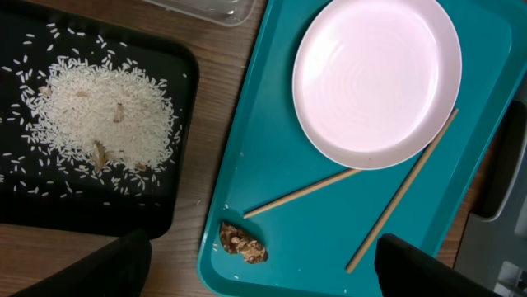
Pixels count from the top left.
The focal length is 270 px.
Q: Homework: given the wrist camera view, must the robot's hand move up or down to point directly at the round white plate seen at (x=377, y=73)?
A: up
Q: How far sideways must you move the gripper to be aligned with the round white plate? In millimeters, please. Spell it out.
A: one hundred twenty-three millimetres to the right
Q: Looking at this frame, should the TCP go left to align with the black tray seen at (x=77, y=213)? Return a boolean.
A: true
Q: How far forward until the jaws are level with the black tray? In millimeters, please. Spell it out.
A: one hundred forty-seven millimetres
